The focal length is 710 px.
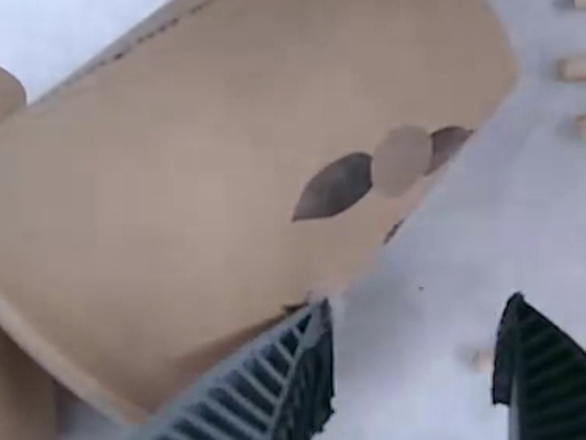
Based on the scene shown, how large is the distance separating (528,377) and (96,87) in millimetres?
79

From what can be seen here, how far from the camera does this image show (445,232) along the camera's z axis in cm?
15.4

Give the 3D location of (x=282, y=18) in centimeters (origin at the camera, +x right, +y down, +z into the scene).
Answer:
(-0.2, -3.1, 10.9)

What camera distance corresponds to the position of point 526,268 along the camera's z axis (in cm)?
14.8

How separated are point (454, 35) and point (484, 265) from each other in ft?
0.188

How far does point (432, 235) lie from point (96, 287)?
2.97 inches

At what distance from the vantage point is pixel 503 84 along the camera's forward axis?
0.118 metres

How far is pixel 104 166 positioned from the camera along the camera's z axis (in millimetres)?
109

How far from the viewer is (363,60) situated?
0.109m

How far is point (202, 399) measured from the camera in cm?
10.0

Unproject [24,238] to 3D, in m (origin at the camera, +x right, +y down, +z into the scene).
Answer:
(-0.038, 0.003, 0.108)

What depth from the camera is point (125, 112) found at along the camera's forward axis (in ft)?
0.360

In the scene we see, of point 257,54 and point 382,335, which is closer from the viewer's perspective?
point 257,54

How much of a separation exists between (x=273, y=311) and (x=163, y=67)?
1.65 inches

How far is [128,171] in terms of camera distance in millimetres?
108

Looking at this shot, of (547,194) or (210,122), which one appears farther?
(547,194)

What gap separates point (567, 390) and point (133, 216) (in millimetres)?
68

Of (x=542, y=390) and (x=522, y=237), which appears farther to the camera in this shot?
(x=522, y=237)

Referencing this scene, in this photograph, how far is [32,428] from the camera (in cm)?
15.1

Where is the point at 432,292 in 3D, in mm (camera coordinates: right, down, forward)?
(30, 16, 154)

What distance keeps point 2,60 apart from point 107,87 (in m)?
0.098
